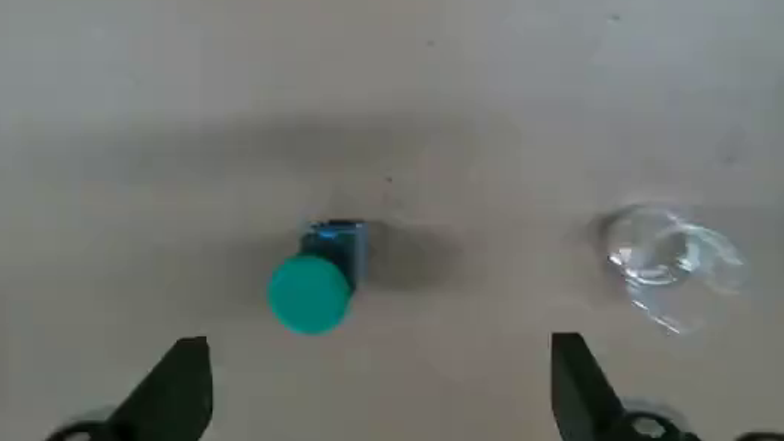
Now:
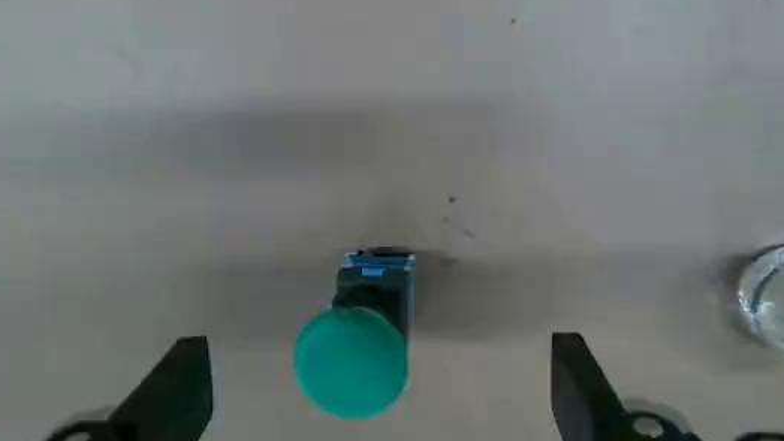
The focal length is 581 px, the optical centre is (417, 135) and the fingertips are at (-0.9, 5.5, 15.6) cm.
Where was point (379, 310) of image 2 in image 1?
[332, 261]
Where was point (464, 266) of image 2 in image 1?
[401, 232]
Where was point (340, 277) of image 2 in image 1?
[303, 239]
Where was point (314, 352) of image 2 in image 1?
[283, 285]
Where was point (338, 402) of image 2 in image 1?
[300, 320]
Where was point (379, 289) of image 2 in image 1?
[332, 246]
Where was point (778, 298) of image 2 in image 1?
[632, 246]
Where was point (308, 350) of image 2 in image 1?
[278, 284]
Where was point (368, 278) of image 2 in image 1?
[324, 239]
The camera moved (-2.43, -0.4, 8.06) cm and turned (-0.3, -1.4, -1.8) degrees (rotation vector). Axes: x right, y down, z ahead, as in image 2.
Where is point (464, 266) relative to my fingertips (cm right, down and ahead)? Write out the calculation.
Same point in image 1: (401, 232)
Lens distortion: small
Corrected for the turn = (401, 232) rotated by (0.3, 1.4, 1.8) degrees = (412, 229)
Disparity in x = 412 - 464 = -52 px
Pixels from centre = 412 - 417 = -5 px
Depth = (focal length * move right - pixels from centre * move ahead) / disparity = (581 * (-2.43) - (-5) * 8.06) / (-52) = (-1411.83 - (-40.3)) / (-52) = -1371.53 / (-52) = 26.4 cm
Right of the camera = (x - centre x) * depth / focal length = (464 - 417) * 26.4 / 581 = 2.1 cm
Down from the camera = (y - centre y) * depth / focal length = (266 - 135) * 26.4 / 581 = 6.0 cm
Offset = (right, down, depth) - fingertips = (2.1, 6.0, 26.4) - (-0.9, 5.5, 15.6) = (3.0, 0.5, 10.8) cm
Between the fingers? no
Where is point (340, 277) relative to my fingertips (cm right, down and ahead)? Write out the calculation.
Same point in image 1: (303, 239)
Lens distortion: small
Corrected for the turn = (303, 239) rotated by (0.3, 1.4, 1.8) degrees = (315, 232)
Disparity in y = 232 - 277 = -45 px
Pixels from centre = 232 - 135 = 97 px
Depth = (focal length * move down - pixels from centre * move ahead) / disparity = (581 * (-0.4) - 97 * 8.06) / (-45) = (-232.4 - 781.82) / (-45) = -1014.22 / (-45) = 22.5 cm
Right of the camera = (x - centre x) * depth / focal length = (340 - 417) * 22.5 / 581 = -3.0 cm
Down from the camera = (y - centre y) * depth / focal length = (277 - 135) * 22.5 / 581 = 5.5 cm
Offset = (right, down, depth) - fingertips = (-3.0, 5.5, 22.5) - (-0.9, 5.5, 15.6) = (-2.1, 0.0, 6.9) cm
Between the fingers? no
